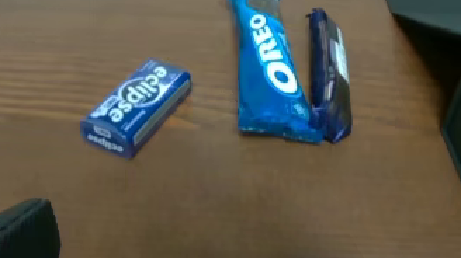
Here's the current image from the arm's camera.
The side offset from the fingertips to the small blue Eclipse gum packet at [137, 107] works out to 3 in left.
The gap from the gripper tips to the blue Oreo packet at [274, 110] is around 8 in.
Only counting the approach direction, the small blue Eclipse gum packet at [137, 107] is forward of the fingertip plane by 8 in.
